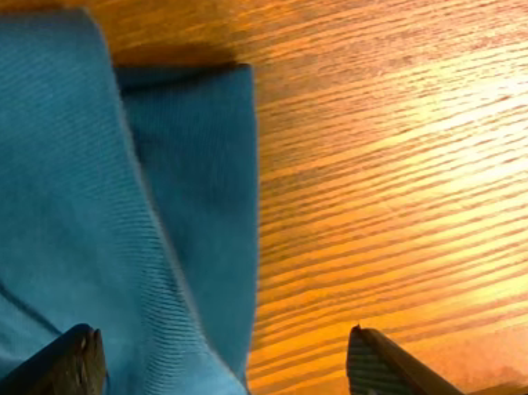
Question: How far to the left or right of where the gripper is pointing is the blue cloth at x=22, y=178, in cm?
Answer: left by 7.0 centimetres

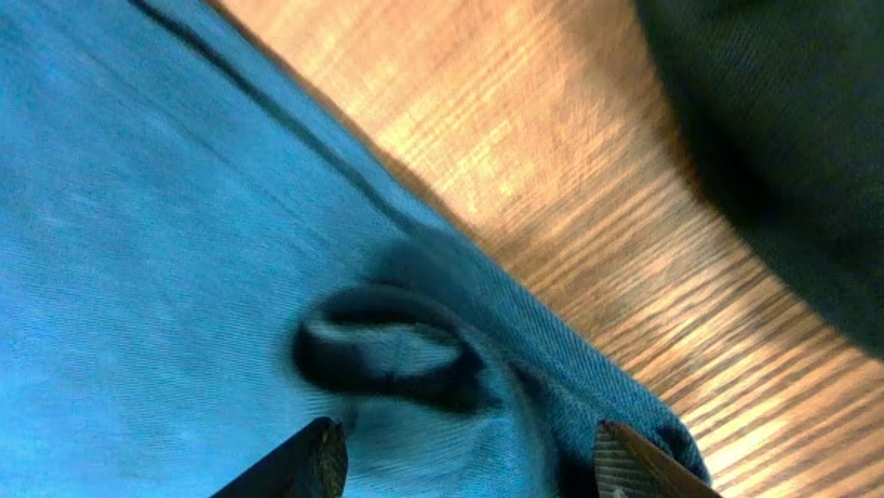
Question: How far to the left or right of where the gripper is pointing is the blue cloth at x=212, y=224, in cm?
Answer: left by 7.2 centimetres

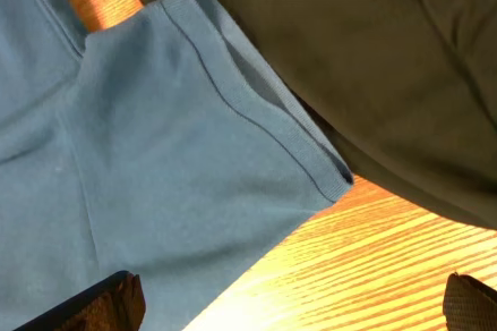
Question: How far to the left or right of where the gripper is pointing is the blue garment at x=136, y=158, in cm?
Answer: left by 11.2 centimetres

